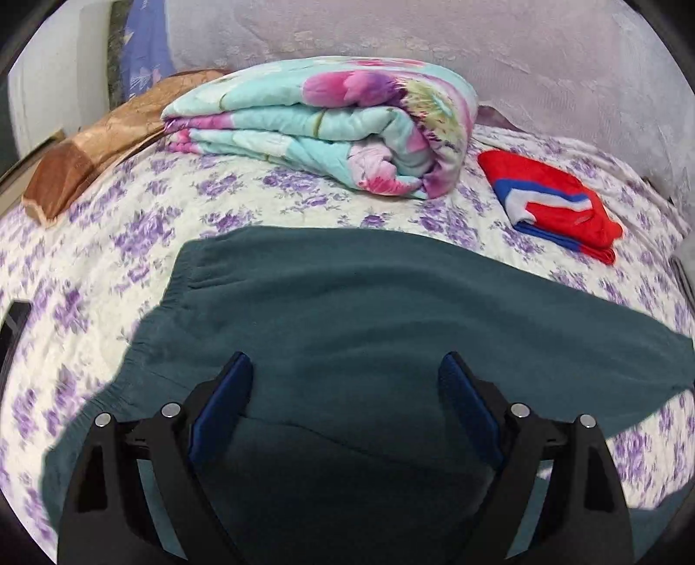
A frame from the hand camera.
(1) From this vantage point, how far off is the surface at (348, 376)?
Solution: The depth is 121 millimeters.
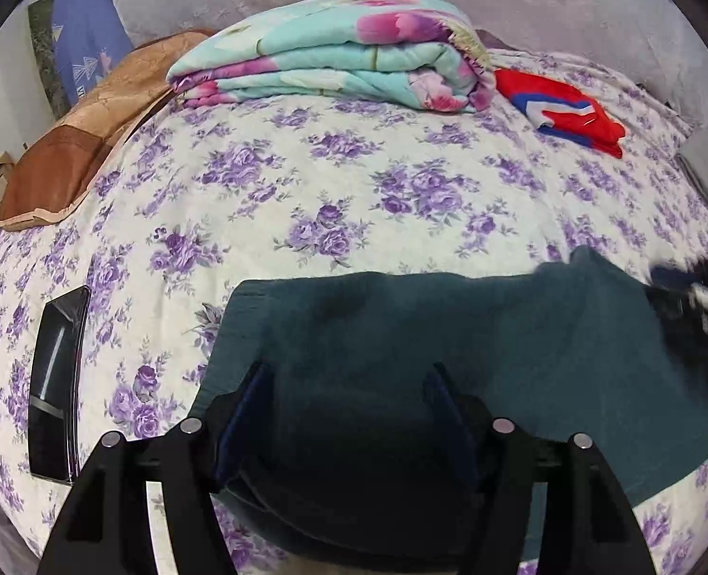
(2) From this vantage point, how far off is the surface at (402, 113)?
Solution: The depth is 276 millimeters.
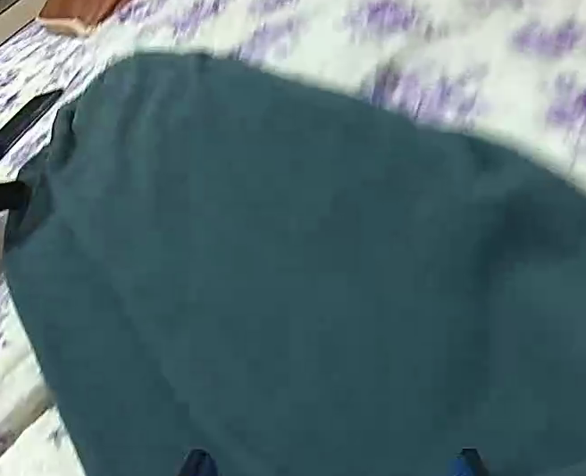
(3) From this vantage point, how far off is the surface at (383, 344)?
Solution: The depth is 173 millimeters.
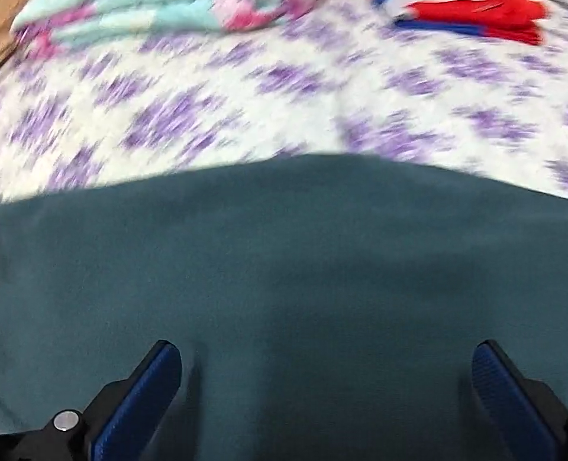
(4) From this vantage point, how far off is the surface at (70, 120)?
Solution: The depth is 271 millimeters.
